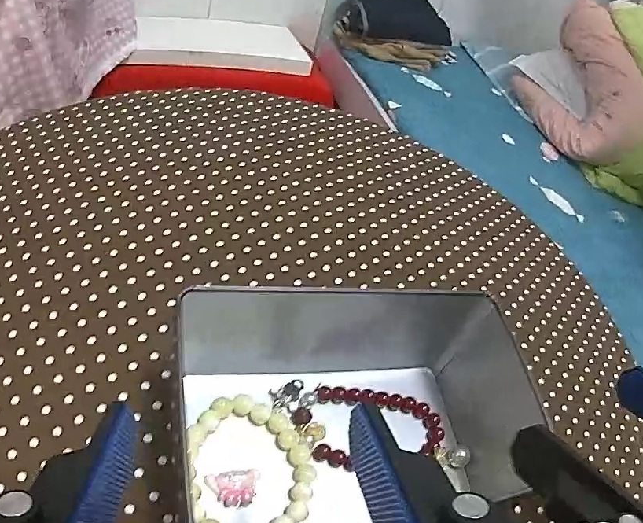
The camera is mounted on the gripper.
Euclidean the surface at (343, 193)–the surface at (556, 34) - 189.5 cm
Euclidean the surface at (229, 311)–the surface at (435, 186) - 27.0 cm
Euclidean the surface at (536, 191)–the surface at (626, 507) - 113.1 cm
the surface at (435, 186) camera range - 40.6 cm
depth margin the surface at (606, 230) over the surface at (343, 193) - 74.3 cm
the surface at (556, 34) distance to camera - 170.6 cm
depth reading for the surface at (229, 311) - 18.8 cm
